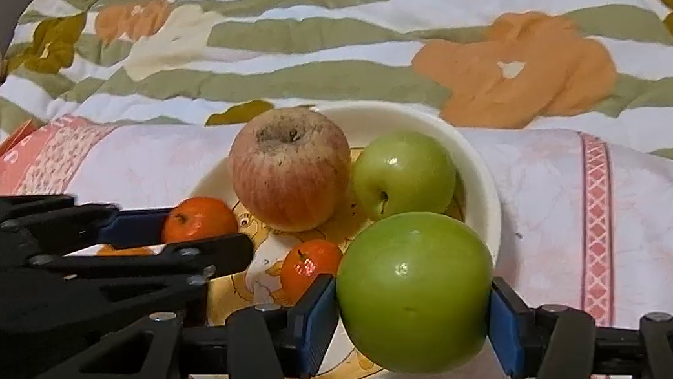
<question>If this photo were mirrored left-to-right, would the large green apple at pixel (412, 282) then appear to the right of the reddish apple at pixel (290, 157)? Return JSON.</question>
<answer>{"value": "no"}</answer>
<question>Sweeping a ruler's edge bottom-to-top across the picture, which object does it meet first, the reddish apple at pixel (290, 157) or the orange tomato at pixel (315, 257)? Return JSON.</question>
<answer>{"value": "the orange tomato"}</answer>
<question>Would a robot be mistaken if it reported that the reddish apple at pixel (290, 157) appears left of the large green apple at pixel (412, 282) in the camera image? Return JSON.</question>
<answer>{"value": "no"}</answer>
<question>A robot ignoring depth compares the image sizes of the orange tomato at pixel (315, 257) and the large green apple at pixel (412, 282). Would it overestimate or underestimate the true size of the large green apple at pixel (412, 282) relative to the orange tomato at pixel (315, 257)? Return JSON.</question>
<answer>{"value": "overestimate"}</answer>
